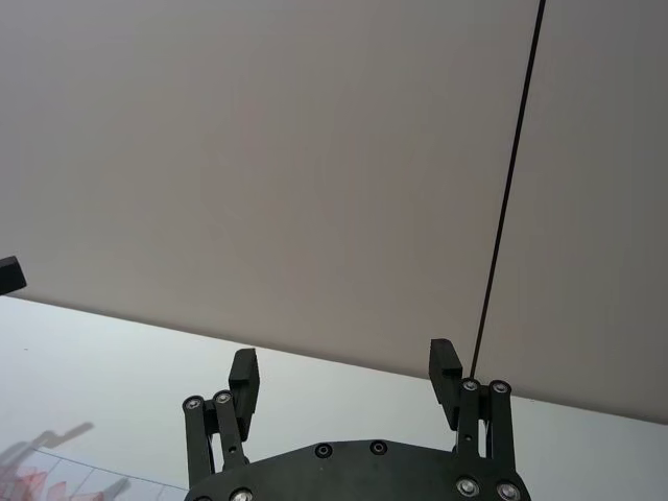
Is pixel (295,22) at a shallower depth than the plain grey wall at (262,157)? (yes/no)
Yes
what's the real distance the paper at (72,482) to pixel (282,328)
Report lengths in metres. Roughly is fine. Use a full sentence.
The distance from the paper at (72,482) to pixel (282,328) is 0.24 m.
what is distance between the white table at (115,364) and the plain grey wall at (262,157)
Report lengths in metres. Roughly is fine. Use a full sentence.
The estimated distance from the plain grey wall at (262,157) to the white table at (115,364) is 0.29 m.
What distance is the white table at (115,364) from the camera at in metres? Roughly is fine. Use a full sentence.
The distance from the camera to the white table at (115,364) is 0.46 m.
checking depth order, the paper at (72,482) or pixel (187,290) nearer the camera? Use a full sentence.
From the camera's viewpoint, the closer of the paper at (72,482) and pixel (187,290) is the paper at (72,482).
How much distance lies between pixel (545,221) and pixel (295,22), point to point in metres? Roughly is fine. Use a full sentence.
The real-world distance between pixel (545,221) and pixel (295,22) is approximately 0.28 m.
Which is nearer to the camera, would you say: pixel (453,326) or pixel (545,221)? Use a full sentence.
Between pixel (453,326) and pixel (545,221), the one closer to the camera is pixel (545,221).
